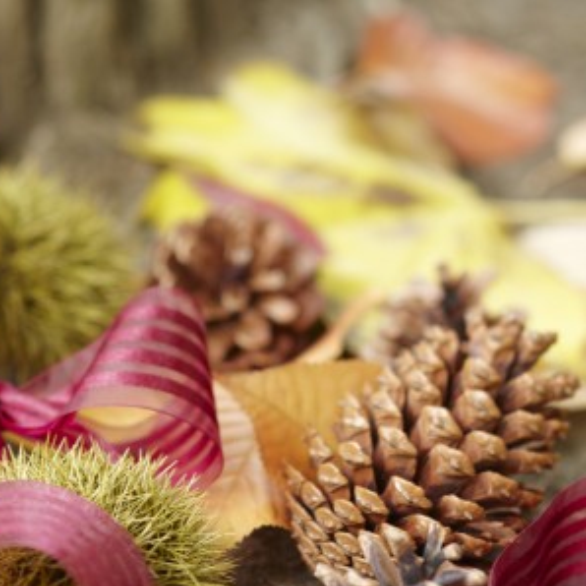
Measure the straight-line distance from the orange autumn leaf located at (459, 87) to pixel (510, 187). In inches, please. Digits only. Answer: 2.2
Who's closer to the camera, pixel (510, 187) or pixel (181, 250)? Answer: pixel (181, 250)
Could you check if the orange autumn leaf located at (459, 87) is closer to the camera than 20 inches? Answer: no
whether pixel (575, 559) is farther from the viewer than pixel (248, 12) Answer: no
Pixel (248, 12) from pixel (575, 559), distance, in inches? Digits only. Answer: 13.6
